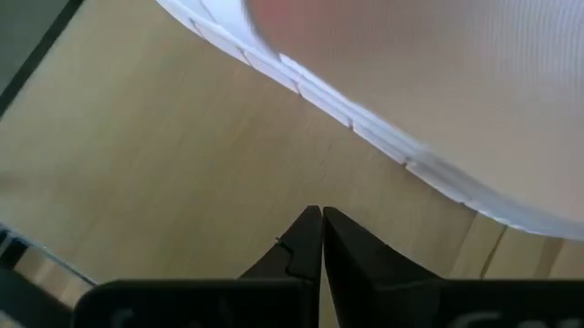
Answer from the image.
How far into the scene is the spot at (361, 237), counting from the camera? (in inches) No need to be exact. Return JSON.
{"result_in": 3}

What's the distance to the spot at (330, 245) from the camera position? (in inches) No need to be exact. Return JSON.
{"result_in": 3}

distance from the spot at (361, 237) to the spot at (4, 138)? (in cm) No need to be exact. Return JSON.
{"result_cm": 28}

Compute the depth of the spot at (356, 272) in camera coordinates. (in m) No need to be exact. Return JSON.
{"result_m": 0.06}

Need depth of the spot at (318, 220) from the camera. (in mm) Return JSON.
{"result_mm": 90}

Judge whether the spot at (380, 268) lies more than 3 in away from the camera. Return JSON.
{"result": false}

